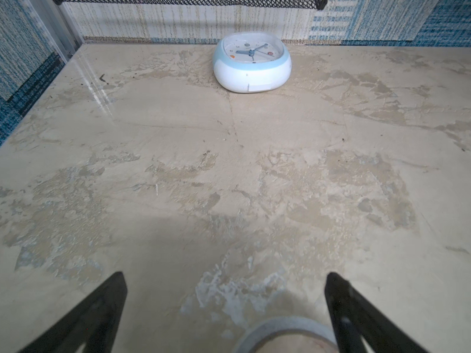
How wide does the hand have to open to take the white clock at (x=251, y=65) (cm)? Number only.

10.0

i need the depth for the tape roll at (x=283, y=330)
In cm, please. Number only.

12.0

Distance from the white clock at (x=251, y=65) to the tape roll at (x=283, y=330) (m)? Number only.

0.249

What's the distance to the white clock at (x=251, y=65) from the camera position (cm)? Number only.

24.6

